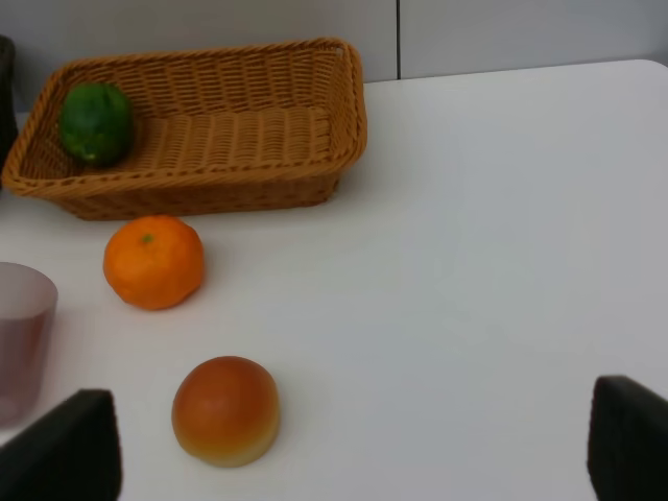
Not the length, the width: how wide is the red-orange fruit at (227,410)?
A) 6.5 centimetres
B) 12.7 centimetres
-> A
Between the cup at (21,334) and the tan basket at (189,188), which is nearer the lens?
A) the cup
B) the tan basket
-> A
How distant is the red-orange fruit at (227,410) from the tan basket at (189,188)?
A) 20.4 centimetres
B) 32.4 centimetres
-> A
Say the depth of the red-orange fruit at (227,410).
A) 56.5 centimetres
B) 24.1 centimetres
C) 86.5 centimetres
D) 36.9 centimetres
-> D
